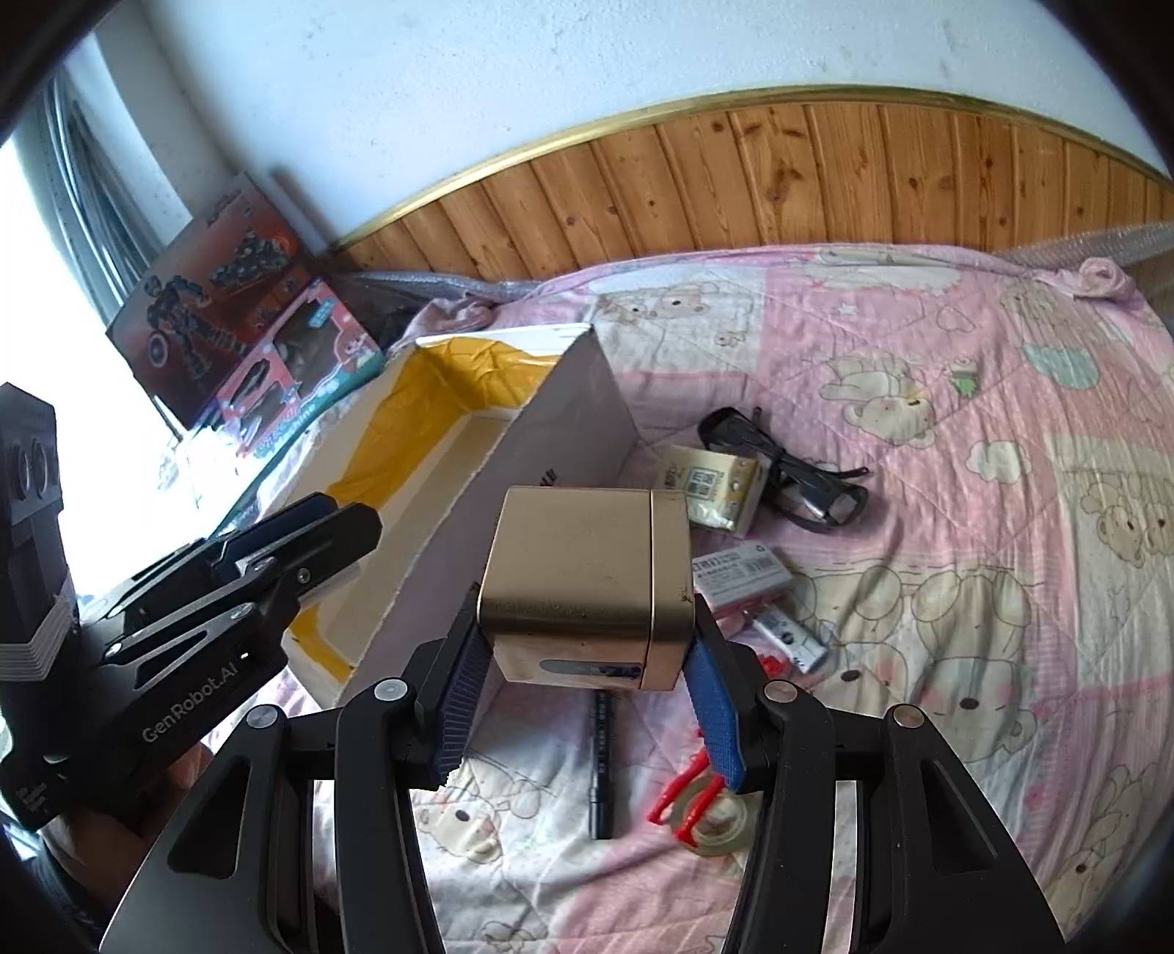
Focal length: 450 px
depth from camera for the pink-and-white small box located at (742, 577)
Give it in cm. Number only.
24.9

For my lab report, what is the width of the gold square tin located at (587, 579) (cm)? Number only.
4.9

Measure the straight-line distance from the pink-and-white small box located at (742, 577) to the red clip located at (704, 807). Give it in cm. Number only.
13.3

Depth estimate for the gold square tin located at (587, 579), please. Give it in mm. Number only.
104

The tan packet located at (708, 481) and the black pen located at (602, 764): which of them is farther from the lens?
tan packet

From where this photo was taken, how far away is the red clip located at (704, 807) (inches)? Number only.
7.1

